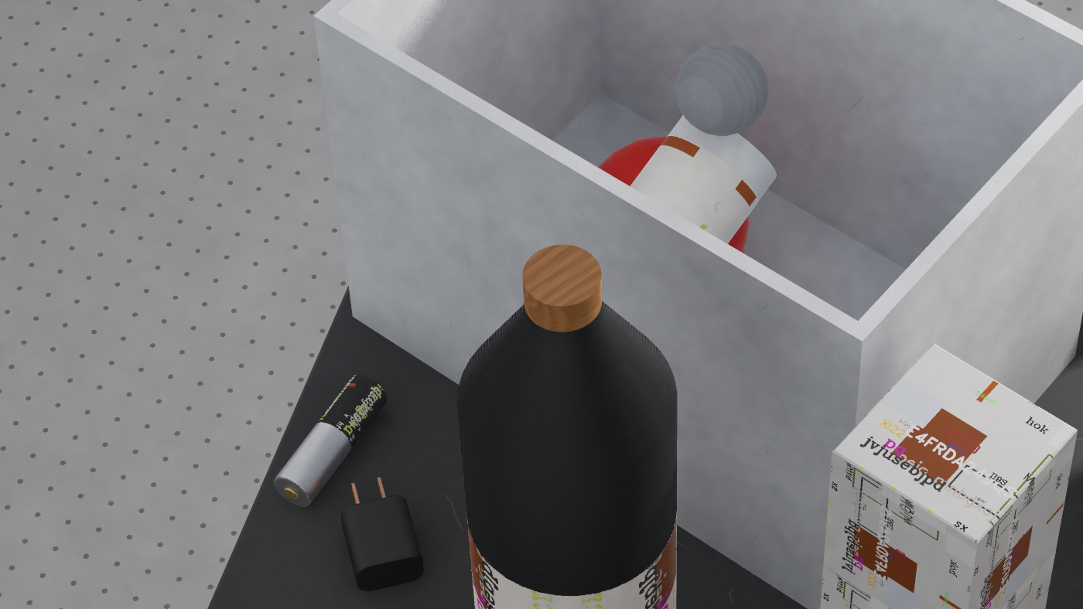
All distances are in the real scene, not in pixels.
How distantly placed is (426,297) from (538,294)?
0.329 meters

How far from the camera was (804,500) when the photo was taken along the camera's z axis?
137.1cm

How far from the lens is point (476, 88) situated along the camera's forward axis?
1.519 m

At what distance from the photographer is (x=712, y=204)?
1.432 meters

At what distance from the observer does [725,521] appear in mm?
1432

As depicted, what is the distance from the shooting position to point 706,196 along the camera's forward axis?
1431 millimetres

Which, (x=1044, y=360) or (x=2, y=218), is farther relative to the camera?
(x=2, y=218)

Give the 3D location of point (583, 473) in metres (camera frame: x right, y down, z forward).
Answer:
(0.016, 0.066, 1.197)

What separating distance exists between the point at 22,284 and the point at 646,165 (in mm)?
1286

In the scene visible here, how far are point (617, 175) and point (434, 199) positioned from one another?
4.73 inches

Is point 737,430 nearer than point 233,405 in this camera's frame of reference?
Yes

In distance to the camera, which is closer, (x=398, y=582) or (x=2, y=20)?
(x=398, y=582)

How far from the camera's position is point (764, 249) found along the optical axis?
1.565 m

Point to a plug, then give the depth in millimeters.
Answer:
(381, 542), 1439 millimeters

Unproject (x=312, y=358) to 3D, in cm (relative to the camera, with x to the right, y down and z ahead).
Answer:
(-19.2, 4.6, 257.9)

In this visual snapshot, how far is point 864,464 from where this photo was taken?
48.19 inches

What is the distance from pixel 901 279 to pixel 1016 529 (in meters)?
0.116

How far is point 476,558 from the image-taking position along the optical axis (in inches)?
50.58

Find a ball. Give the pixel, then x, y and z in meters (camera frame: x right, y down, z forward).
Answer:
(722, 89), at (0.082, -0.098, 1.401)
